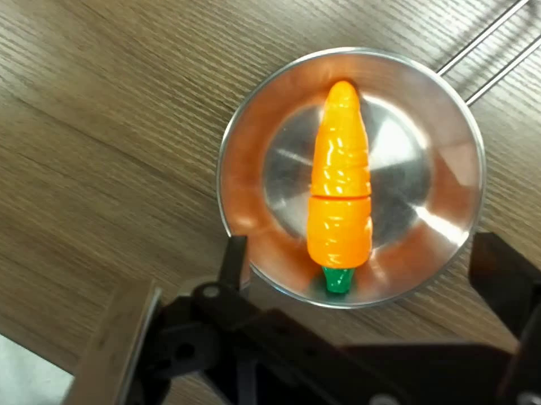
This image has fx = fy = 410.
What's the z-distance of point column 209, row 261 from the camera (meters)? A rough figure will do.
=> Approx. 0.25 m
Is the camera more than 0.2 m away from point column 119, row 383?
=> No
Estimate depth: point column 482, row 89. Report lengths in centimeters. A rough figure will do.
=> Approx. 21 cm
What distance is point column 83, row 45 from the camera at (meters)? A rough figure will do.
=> Approx. 0.24 m
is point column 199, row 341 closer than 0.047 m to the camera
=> No
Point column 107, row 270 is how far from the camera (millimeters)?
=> Approx. 260 mm
